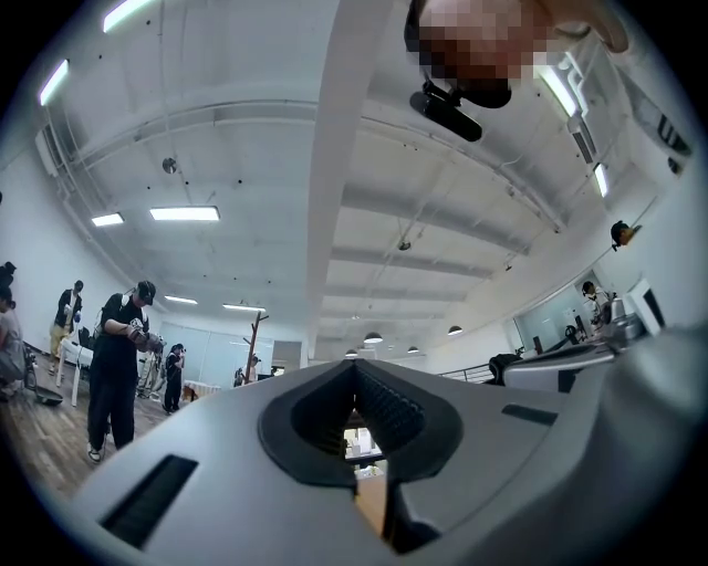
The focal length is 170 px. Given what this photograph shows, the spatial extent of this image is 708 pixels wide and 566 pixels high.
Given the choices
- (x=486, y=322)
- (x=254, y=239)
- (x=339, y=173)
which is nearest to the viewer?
(x=339, y=173)

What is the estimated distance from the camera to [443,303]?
243.50 inches

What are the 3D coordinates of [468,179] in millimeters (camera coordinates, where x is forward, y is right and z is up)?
(2227, 1924, 1723)

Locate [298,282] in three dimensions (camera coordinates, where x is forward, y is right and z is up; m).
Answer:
(4.767, -1.644, -0.022)

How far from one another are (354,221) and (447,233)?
84.05 inches

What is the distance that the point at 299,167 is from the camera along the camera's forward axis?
2.15 metres

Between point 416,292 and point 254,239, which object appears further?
point 416,292

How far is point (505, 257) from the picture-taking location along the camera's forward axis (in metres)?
4.17

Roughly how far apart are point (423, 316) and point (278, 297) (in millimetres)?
5815

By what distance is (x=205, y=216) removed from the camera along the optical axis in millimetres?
1674

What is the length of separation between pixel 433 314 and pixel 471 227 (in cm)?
457.9

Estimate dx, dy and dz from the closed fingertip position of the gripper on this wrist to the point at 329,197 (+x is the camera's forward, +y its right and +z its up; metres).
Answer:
(0.870, -0.165, 0.586)

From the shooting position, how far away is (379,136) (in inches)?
64.72

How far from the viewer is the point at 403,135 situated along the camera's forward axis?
162.0 cm

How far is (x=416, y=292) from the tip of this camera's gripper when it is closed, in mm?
5873

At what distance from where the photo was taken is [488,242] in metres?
3.44

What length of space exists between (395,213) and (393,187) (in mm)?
475

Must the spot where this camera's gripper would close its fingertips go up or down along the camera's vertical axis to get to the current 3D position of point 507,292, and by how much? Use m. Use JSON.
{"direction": "down", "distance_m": 0.321}

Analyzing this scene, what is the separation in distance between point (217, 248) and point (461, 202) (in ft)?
17.82

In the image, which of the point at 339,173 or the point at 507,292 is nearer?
the point at 339,173

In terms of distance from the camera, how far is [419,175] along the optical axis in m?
2.25

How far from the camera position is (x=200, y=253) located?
11.181 ft

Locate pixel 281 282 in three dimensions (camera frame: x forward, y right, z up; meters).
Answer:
(4.717, -2.148, -0.023)

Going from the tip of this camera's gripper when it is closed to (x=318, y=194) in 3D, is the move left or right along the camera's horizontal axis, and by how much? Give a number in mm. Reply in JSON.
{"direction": "left", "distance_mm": 230}

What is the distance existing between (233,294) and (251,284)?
1.22m

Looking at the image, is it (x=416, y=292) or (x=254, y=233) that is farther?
(x=416, y=292)

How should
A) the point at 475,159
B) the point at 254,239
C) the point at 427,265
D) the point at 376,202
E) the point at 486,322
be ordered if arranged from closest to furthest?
the point at 475,159 → the point at 376,202 → the point at 254,239 → the point at 427,265 → the point at 486,322
